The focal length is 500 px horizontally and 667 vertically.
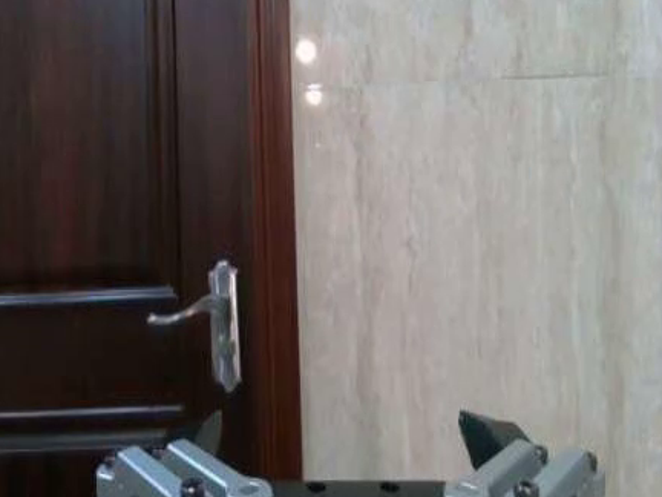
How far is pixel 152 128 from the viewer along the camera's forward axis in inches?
30.36

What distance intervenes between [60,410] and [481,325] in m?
0.640

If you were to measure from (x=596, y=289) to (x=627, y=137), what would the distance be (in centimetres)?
15.6

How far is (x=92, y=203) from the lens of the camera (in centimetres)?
77.0

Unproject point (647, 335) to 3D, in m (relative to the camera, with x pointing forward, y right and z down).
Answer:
(0.664, 0.415, 0.085)

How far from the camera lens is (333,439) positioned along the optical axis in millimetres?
665

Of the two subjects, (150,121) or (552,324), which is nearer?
(552,324)

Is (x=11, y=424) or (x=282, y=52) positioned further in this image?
(x=11, y=424)

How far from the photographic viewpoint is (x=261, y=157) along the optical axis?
65.5 cm

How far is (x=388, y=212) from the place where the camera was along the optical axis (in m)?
0.672

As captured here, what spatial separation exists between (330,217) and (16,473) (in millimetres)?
584

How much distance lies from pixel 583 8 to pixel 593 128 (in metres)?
0.121

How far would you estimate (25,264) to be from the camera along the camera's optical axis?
0.769 metres

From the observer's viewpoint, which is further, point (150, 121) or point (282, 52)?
point (150, 121)

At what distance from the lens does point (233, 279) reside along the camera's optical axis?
0.758 m

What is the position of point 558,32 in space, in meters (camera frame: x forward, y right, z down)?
(0.677, 0.303, -0.215)

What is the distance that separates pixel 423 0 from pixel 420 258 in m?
0.260

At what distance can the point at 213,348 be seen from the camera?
0.753 metres

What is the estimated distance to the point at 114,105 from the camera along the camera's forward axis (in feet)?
2.536

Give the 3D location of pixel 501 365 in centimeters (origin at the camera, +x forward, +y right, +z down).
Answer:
(66.5, 22.6, 11.6)

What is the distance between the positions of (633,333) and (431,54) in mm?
384
